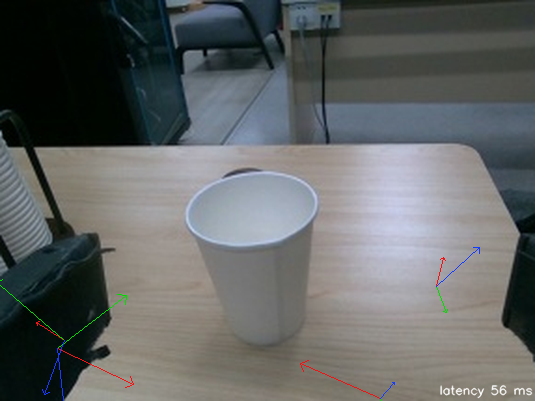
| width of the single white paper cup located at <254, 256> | 0.062 m |
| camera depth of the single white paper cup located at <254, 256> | 0.206 m |
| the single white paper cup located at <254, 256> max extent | 0.105 m |
